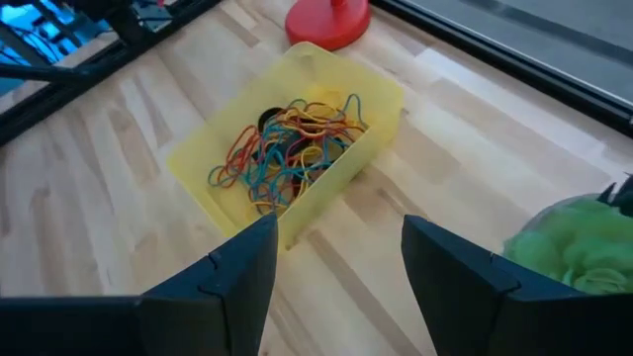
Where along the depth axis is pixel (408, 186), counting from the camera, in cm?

37.4 cm

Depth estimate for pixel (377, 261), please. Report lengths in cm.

34.1 cm

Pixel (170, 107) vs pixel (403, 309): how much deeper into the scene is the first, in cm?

24.3 cm

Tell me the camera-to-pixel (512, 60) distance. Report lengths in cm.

41.0 cm

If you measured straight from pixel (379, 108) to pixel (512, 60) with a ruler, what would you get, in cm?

17.9 cm

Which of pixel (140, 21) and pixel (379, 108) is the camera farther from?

pixel (140, 21)

